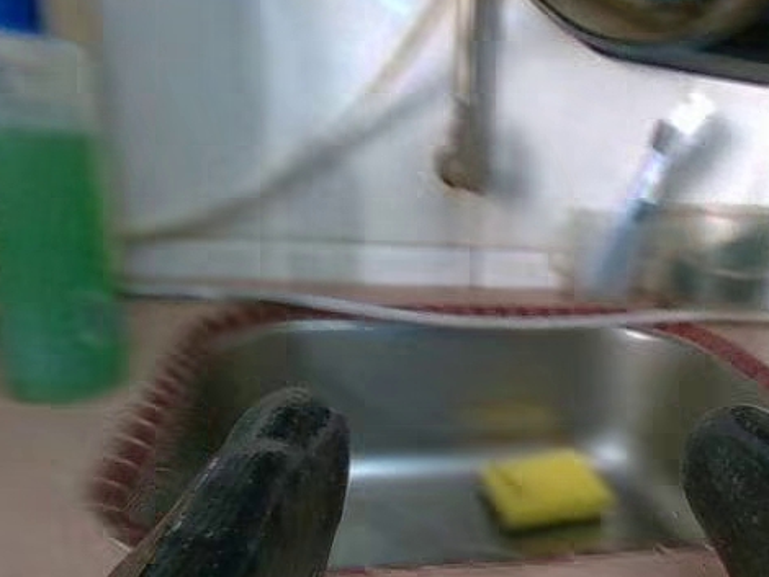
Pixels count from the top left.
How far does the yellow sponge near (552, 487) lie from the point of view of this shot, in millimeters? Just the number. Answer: 555
